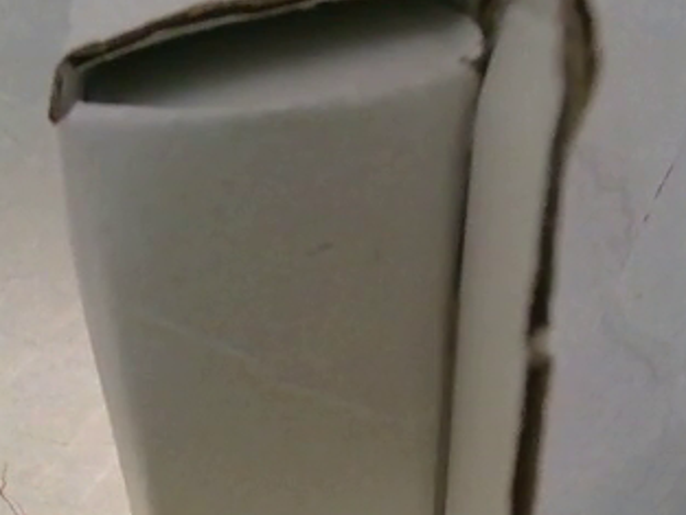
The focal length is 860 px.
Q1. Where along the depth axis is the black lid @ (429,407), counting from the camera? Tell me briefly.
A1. I can't see the black lid here.

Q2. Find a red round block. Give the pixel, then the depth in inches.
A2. This image doesn't seem to have a red round block in it.

